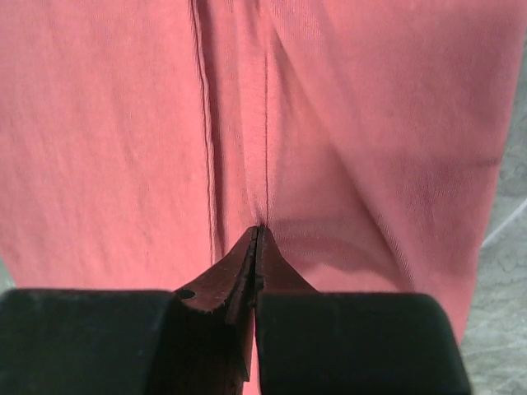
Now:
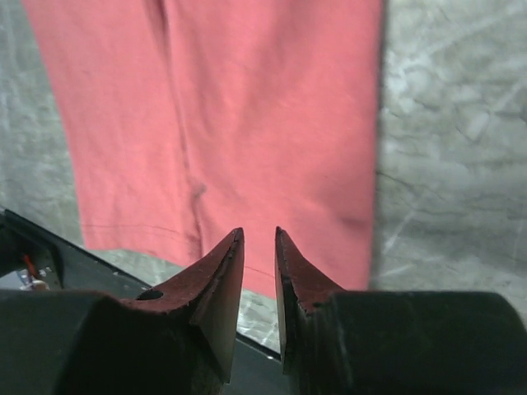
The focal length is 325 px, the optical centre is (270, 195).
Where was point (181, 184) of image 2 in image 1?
out of view
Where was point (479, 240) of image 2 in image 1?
out of view
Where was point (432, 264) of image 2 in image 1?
out of view
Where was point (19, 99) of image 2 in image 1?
out of view
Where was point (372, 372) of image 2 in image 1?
on the gripper
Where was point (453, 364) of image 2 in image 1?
on the gripper
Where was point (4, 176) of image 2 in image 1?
out of view
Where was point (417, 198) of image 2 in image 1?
out of view
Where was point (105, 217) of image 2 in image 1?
out of view
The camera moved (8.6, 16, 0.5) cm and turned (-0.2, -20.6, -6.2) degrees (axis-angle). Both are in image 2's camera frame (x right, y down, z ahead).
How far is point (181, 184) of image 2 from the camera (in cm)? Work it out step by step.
Match in image 1: out of view, so can't triangulate
Depth ≈ 22.5 cm
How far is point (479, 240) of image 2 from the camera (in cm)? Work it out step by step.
Match in image 1: out of view, so can't triangulate
Depth ≈ 14.6 cm
